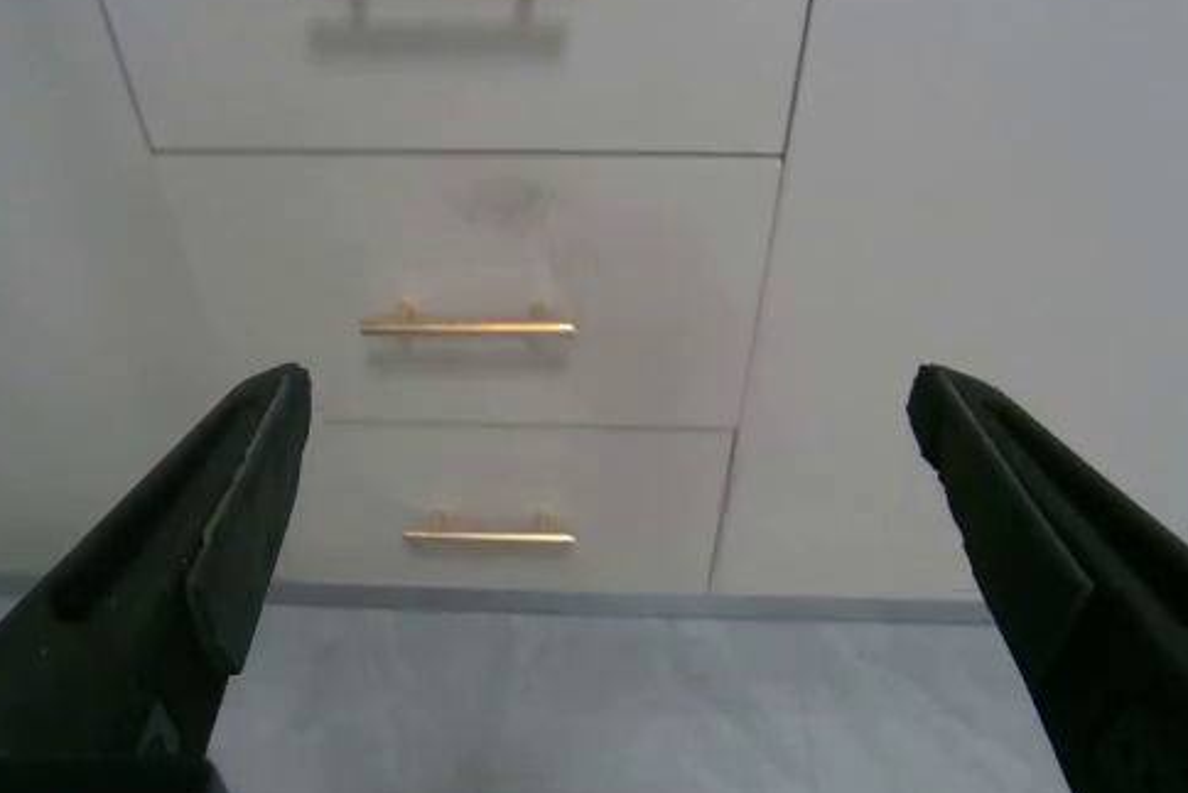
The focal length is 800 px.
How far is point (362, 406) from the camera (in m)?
0.68
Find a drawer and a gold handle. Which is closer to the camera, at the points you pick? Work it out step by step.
Drawer: at (634, 60), depth ~ 48.8 cm
Gold handle: at (398, 327), depth ~ 60.8 cm
Compare the depths: 48.8 < 60.8
Answer: drawer
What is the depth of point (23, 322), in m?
0.62
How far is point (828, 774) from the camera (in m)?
0.72
